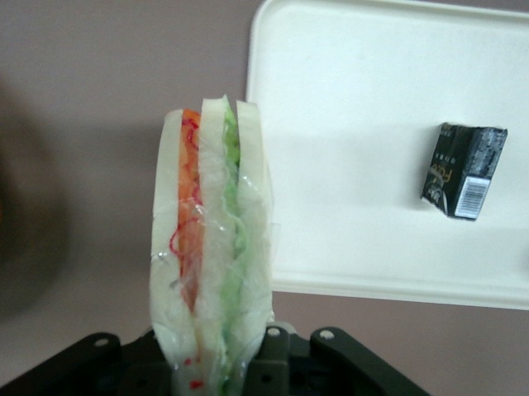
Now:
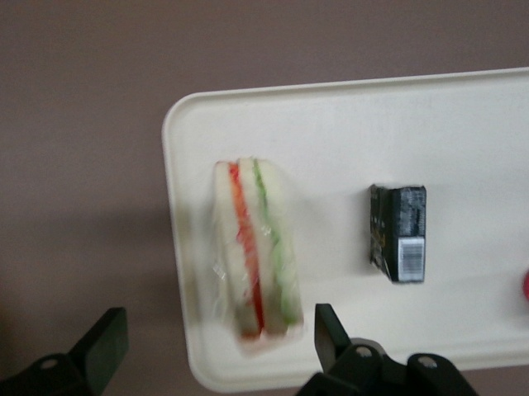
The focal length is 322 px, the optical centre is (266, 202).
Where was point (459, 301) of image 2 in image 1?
[487, 247]
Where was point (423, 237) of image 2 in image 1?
[489, 178]
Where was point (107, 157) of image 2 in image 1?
[187, 42]
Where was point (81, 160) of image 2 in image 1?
[161, 40]
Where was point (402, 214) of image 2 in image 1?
[478, 153]
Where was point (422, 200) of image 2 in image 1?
[501, 142]
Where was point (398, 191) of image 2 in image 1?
[481, 130]
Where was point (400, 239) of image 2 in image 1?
[468, 177]
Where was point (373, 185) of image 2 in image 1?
[445, 123]
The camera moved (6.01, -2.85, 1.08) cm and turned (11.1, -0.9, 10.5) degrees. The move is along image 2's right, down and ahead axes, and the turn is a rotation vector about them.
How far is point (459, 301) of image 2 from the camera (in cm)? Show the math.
Match in image 1: (487, 247)
Lens distortion: small
Corrected for the turn = (487, 247) rotated by (-11.1, 0.9, -10.5) degrees = (513, 269)
Disparity in x = 513 - 459 = 54 px
Pixels from centre = 513 - 266 = 247 px
Depth = (focal length × move right - pixels from centre × move ahead) / disparity = (322 × 6.01 - 247 × 1.08) / 54 = (1935.22 - 266.76) / 54 = 1668.46 / 54 = 30.9 cm
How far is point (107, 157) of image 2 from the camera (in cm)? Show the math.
Match in image 1: (187, 42)
Lens distortion: small
Corrected for the turn = (187, 42) rotated by (-11.1, 0.9, -10.5) degrees = (177, 129)
Disparity in x = 177 - 107 = 70 px
Pixels from centre = 177 - 266 = -89 px
Depth = (focal length × move right - pixels from centre × move ahead) / disparity = (322 × 6.01 - (-89) × 1.08) / 70 = (1935.22 - (-96.12)) / 70 = 2031.34 / 70 = 29.0 cm
